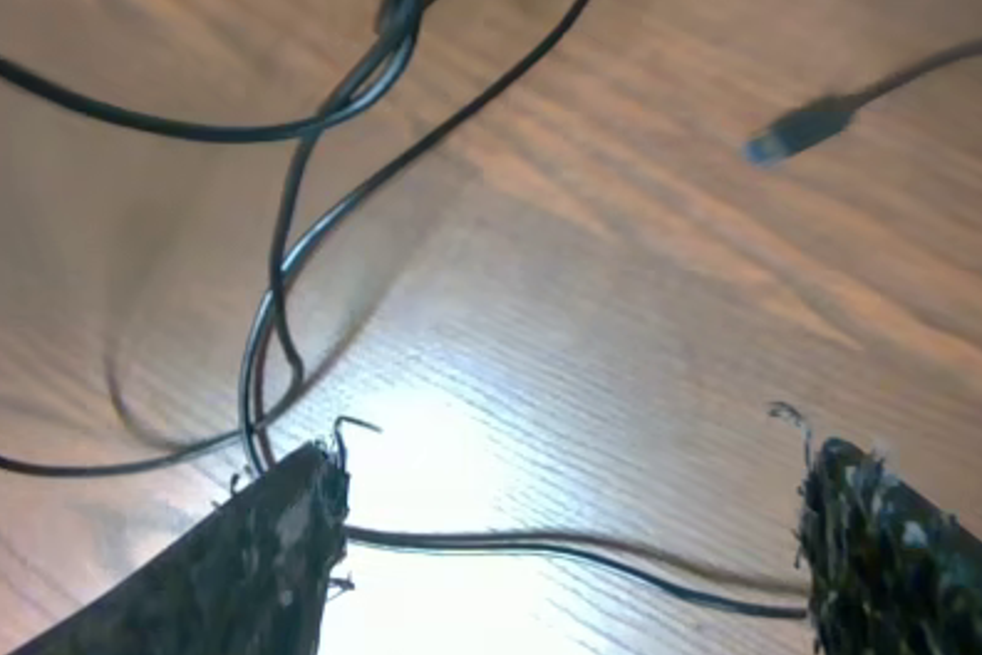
[INFO] the small plug at pixel 814,120 depth from viewpoint: 32 cm
[INFO] gripper lateral delta to the small plug at pixel 814,120: 10 cm right
